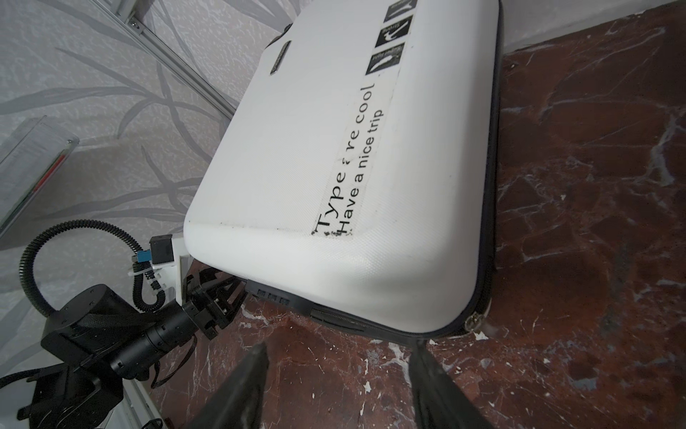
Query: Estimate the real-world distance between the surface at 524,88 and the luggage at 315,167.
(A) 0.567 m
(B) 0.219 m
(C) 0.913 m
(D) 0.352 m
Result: D
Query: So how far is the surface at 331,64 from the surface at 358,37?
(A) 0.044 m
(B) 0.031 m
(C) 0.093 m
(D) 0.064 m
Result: B
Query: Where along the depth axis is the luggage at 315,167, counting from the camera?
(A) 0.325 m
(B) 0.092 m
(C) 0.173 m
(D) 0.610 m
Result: C
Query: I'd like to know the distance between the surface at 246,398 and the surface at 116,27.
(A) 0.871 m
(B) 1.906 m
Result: A
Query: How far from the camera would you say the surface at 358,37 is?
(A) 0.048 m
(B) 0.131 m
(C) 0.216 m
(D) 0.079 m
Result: C
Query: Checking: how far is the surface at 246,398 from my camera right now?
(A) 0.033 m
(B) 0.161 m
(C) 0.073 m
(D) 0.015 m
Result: C
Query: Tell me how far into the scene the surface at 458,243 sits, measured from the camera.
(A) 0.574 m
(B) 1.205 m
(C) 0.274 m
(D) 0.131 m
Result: D
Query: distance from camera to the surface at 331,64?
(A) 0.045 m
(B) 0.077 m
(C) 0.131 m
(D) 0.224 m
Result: D
